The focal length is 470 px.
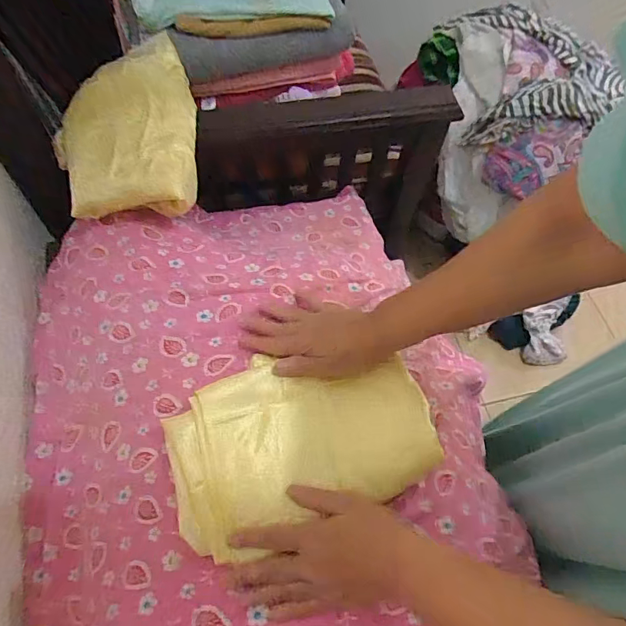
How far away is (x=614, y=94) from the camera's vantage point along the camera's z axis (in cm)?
84.5

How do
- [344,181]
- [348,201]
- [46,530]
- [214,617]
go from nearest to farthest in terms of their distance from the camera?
[214,617] → [46,530] → [348,201] → [344,181]

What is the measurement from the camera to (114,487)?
0.467 metres

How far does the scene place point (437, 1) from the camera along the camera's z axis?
124.5 centimetres

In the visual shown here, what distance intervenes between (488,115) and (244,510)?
805 millimetres

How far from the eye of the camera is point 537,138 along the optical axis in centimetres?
85.7

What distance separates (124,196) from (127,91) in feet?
0.470

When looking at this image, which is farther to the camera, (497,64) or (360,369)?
(497,64)

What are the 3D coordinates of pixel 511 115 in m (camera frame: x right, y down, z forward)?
(0.357, -0.354, 0.849)

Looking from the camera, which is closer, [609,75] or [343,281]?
[343,281]

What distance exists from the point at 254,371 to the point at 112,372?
0.531 feet

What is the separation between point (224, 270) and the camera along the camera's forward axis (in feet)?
1.916

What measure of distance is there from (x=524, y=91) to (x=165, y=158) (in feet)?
2.097

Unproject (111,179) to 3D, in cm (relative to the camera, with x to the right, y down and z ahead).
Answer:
(-24.7, -16.4, 58.1)

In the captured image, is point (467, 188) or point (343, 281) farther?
point (467, 188)

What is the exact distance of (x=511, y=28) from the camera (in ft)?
2.888

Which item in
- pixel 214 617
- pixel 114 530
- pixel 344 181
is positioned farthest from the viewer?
pixel 344 181

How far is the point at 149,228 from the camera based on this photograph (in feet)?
2.024

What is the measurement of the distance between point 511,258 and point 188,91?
524mm

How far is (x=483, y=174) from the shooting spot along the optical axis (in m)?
0.917

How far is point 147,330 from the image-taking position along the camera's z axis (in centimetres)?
52.2

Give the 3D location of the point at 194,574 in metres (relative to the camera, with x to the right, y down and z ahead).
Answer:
(-0.101, 0.224, 0.405)

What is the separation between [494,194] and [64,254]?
0.760 m
